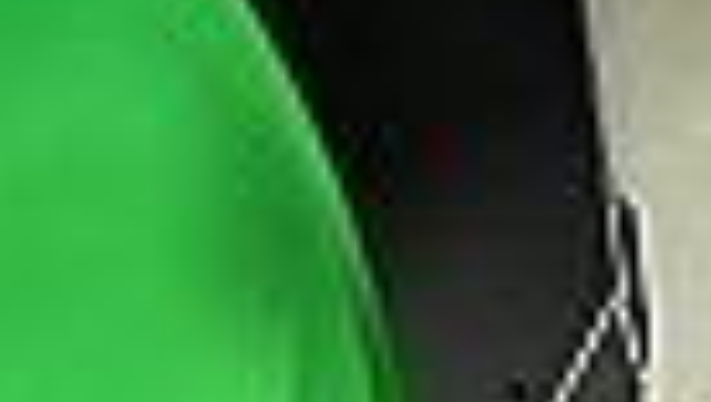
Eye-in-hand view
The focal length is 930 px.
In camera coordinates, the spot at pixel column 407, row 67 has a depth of 17 inches.
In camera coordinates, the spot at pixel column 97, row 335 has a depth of 7 inches.
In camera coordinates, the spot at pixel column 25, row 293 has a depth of 7 inches.
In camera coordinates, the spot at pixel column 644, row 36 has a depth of 29 inches.
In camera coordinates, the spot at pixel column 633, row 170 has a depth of 29 inches.
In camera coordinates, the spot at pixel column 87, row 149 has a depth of 6 inches.
